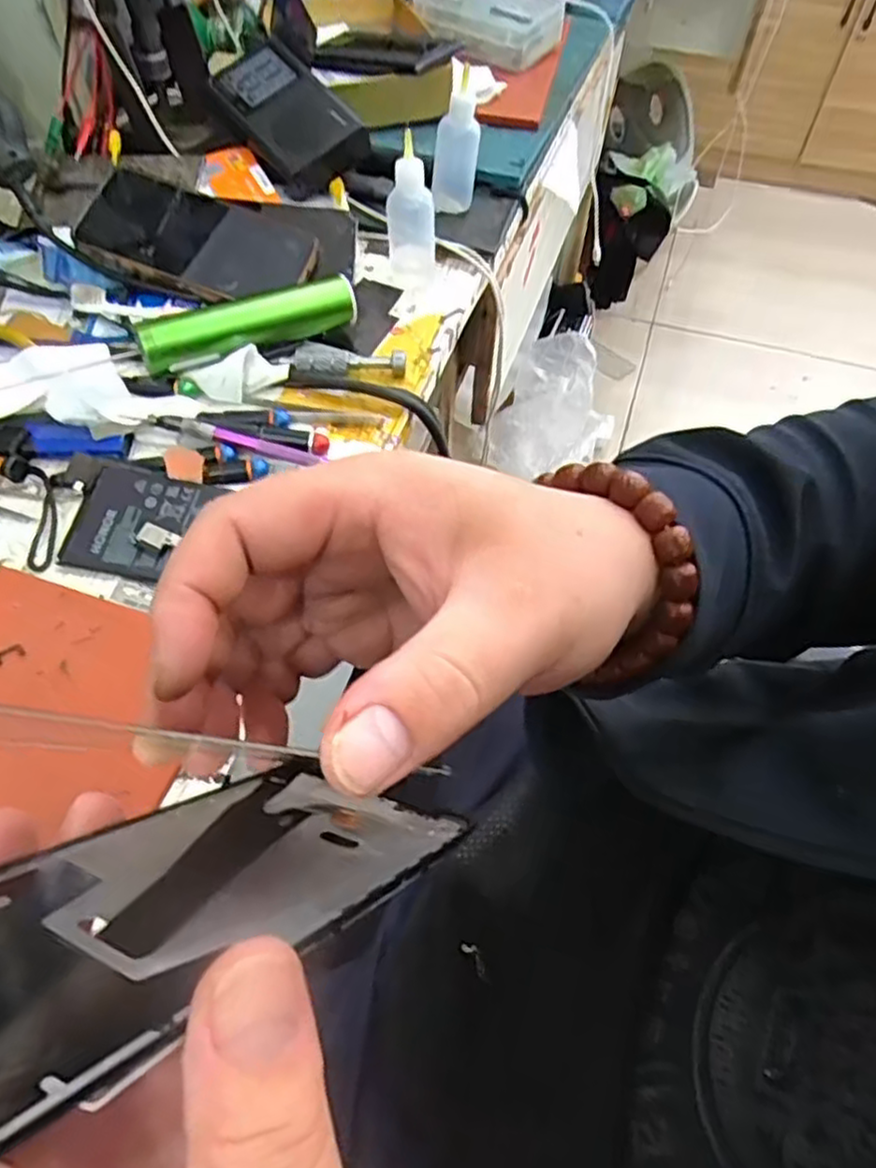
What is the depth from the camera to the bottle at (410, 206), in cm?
53.5
